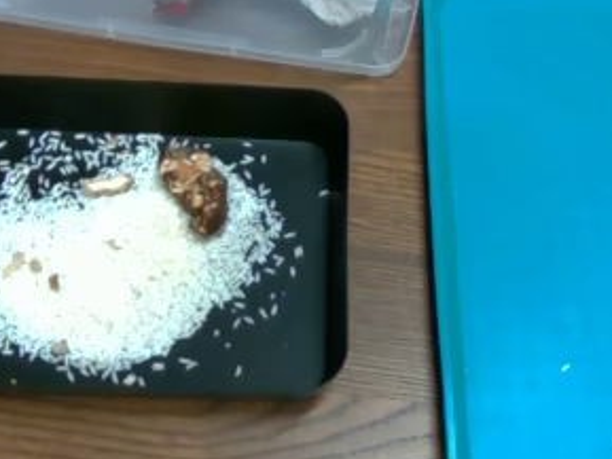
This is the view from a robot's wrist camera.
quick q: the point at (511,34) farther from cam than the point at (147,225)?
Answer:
yes
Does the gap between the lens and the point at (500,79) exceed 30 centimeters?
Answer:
yes
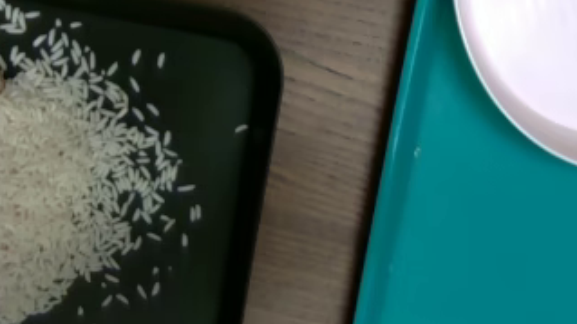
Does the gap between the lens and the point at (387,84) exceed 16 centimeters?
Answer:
yes
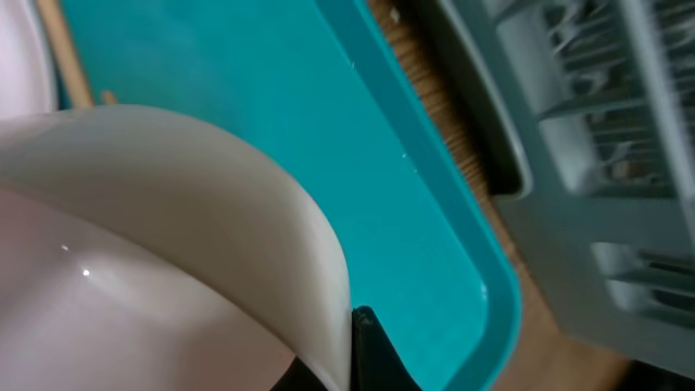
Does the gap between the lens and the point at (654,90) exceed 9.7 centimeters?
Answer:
yes
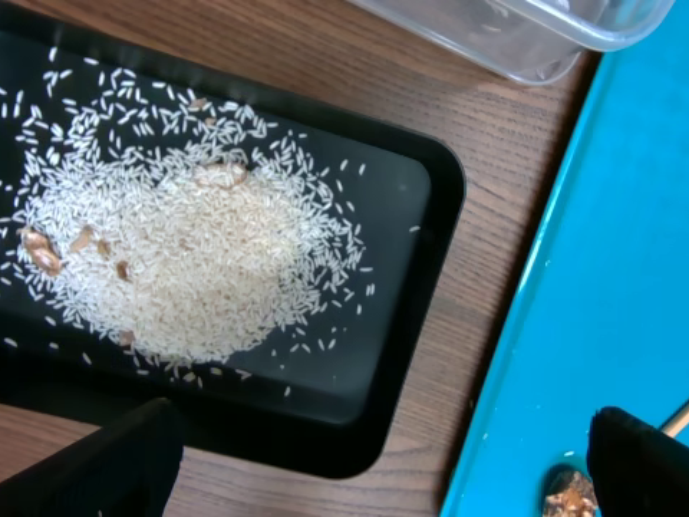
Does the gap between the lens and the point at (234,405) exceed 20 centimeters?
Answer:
yes
